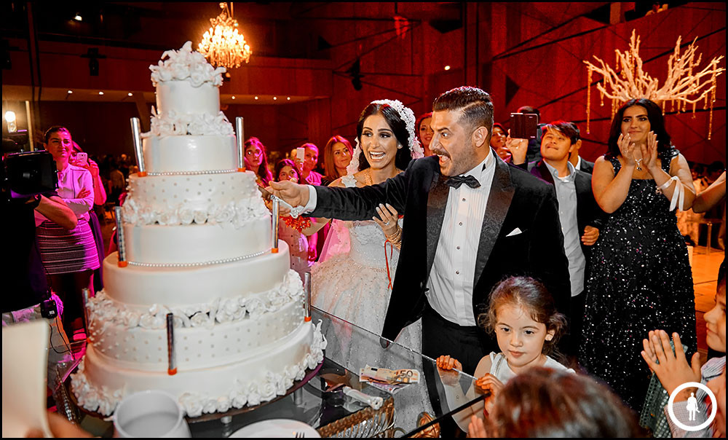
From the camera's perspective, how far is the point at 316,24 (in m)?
14.4

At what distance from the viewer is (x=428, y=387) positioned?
1991 mm

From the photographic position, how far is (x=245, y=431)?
144 cm

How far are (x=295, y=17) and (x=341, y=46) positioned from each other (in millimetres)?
1791

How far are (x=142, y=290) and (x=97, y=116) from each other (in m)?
13.8

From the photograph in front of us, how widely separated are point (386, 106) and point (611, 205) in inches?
60.5

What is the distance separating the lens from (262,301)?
1751mm

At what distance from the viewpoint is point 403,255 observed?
8.25 feet

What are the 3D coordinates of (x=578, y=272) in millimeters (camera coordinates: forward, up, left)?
(3504, -369, -1501)

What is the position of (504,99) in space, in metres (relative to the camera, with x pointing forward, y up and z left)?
(9.66, 2.32, -2.72)

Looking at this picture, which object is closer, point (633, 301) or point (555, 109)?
point (633, 301)

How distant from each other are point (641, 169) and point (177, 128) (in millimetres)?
2784

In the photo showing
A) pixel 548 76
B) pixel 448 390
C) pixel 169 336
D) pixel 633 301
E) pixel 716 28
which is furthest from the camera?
pixel 548 76

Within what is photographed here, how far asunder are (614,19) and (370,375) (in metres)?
8.65

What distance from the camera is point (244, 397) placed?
1.65 m

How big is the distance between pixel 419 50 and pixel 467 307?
32.4 ft

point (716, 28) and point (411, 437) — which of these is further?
point (716, 28)

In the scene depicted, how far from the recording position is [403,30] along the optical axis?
456 inches

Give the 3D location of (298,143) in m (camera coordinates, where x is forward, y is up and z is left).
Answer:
(16.06, 2.44, 2.09)

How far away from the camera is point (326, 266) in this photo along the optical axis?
3.50 m

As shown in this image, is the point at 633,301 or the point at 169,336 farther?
the point at 633,301

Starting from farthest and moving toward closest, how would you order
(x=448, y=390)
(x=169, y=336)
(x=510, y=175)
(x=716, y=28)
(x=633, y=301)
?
(x=716, y=28)
(x=633, y=301)
(x=510, y=175)
(x=448, y=390)
(x=169, y=336)

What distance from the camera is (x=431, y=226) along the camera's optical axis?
2500 millimetres
